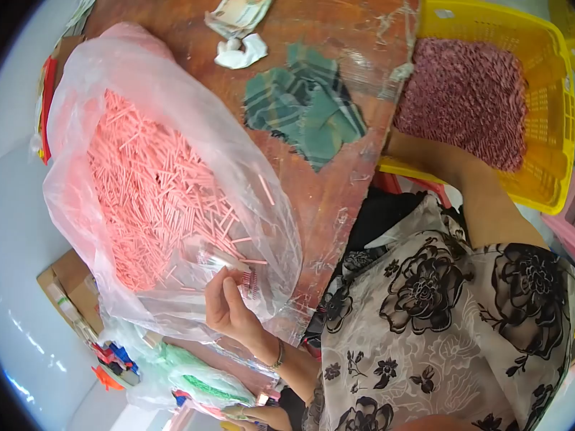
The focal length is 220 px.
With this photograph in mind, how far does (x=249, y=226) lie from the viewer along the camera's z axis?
30.5cm

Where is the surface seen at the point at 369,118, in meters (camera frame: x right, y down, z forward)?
(0.085, -0.104, 0.206)

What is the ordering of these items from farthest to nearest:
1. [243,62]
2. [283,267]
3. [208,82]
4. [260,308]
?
[260,308] → [283,267] → [208,82] → [243,62]

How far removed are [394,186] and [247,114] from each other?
0.491 meters

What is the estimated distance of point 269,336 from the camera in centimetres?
32.8

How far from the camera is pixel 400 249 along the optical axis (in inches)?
11.01

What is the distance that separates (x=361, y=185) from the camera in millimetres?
243

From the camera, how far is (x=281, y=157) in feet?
0.858

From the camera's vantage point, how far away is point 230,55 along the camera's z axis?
0.662 feet

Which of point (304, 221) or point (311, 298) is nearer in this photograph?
point (304, 221)

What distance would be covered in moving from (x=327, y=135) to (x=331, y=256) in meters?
0.164

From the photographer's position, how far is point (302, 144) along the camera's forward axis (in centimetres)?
23.1

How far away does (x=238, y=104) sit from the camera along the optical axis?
248 millimetres

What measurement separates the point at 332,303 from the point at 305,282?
0.187 feet

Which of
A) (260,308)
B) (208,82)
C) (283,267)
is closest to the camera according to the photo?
(208,82)

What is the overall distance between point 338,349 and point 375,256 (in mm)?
164

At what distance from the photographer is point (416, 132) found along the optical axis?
515 mm

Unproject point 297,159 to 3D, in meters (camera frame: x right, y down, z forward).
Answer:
(0.012, -0.067, 0.256)

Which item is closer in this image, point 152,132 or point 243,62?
point 243,62

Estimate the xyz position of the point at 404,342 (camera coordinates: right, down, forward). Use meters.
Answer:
(0.111, 0.125, 0.166)

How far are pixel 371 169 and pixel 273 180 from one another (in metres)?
0.113

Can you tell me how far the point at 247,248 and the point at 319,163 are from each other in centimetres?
18.3

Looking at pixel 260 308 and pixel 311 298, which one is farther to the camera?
pixel 260 308
